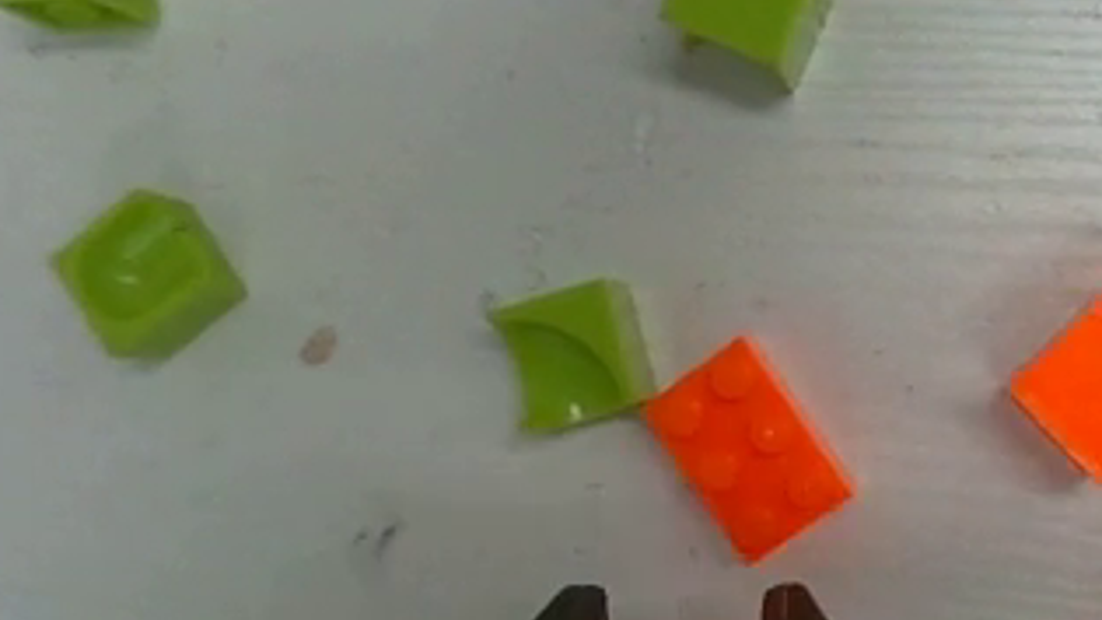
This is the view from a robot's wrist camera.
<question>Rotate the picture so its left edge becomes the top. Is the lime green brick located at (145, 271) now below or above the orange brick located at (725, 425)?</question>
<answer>Above.</answer>
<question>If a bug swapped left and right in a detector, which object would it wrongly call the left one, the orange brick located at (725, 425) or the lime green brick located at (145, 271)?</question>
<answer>The orange brick.</answer>
